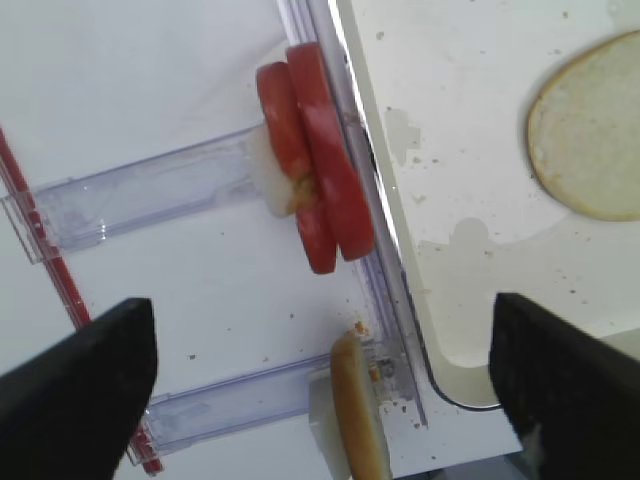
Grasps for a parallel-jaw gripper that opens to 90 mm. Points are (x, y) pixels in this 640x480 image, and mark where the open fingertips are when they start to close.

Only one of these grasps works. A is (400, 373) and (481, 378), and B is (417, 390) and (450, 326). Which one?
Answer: A

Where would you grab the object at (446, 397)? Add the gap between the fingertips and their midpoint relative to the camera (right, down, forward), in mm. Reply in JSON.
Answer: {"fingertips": [[398, 349], [445, 330]], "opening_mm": 29, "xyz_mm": [57, 70, 279]}

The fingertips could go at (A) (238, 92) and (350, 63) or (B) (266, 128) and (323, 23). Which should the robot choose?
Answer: A

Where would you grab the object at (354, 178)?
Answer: [[200, 122], [411, 141]]

